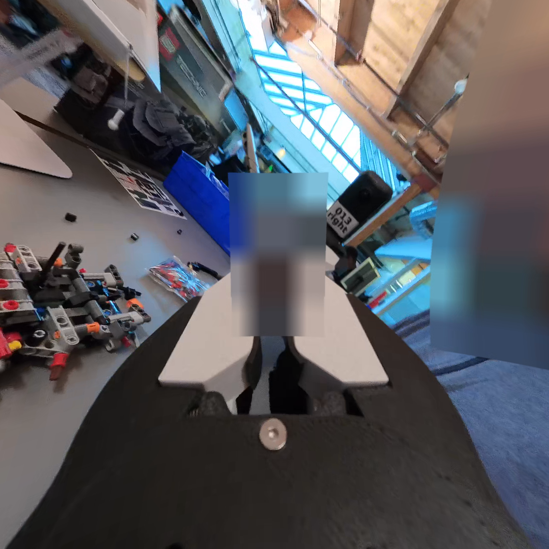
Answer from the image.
<question>Which has the larger depth value, the surface at (169,26) or the surface at (388,30)?</question>
<answer>the surface at (388,30)</answer>
<question>Check: the surface at (61,344) nearer than 6 centimeters to camera?</question>
<answer>no</answer>
<question>What's the camera depth reading for the surface at (1,54)?</question>
<answer>about 222.8 centimeters</answer>
<question>I need the actual distance from the surface at (255,499) to the surface at (347,9), not the on-screen one.</question>
<answer>about 485.0 centimeters</answer>
